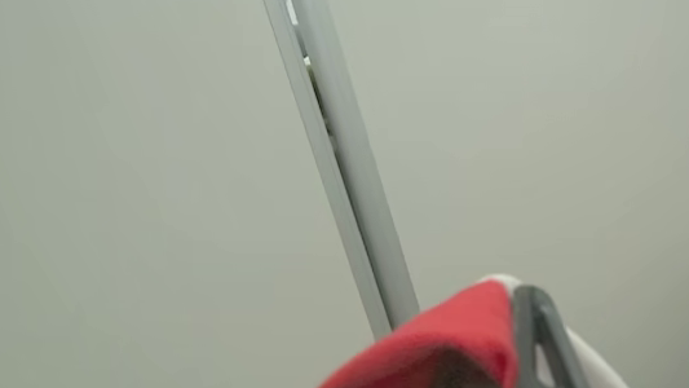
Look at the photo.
Pixel x=348, y=66 sits 70 centimetres from the camera.
The camera depth at pixel x=49, y=104 is 61 centimetres.
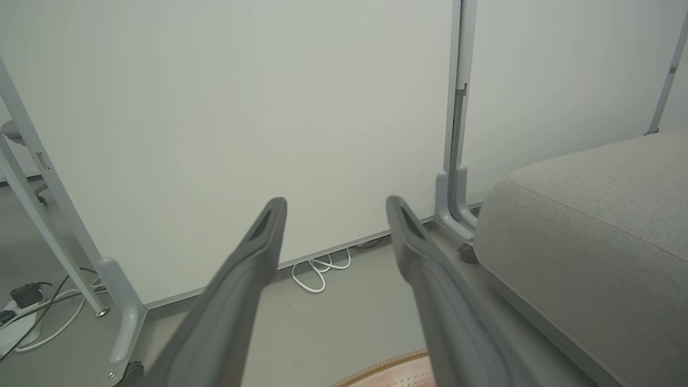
Pixel x=301, y=339 sits 63 centimetres from the camera.
The camera depth at pixel x=184, y=69 is 52 centimetres.
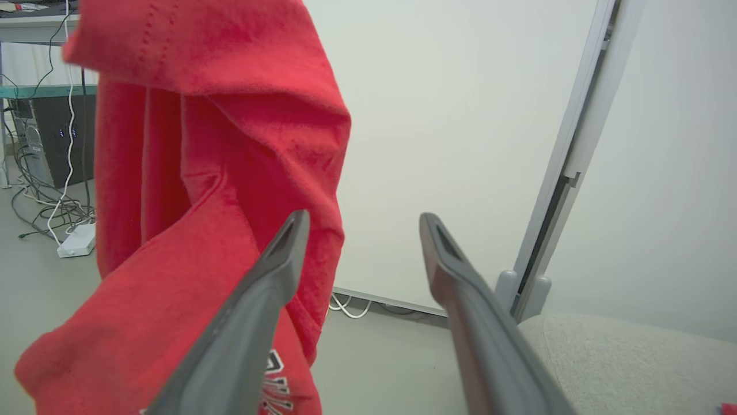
Pixel x=473, y=348 sits 6 centimetres from the camera.
The camera depth at pixel x=53, y=132 is 136 centimetres.
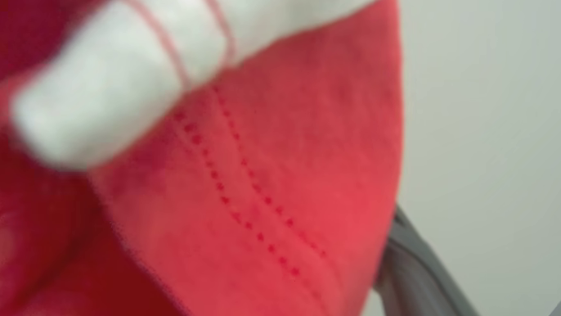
Pixel x=437, y=115 sits 56 centimetres from the camera.
The camera depth at pixel x=508, y=196 is 55 centimetres.
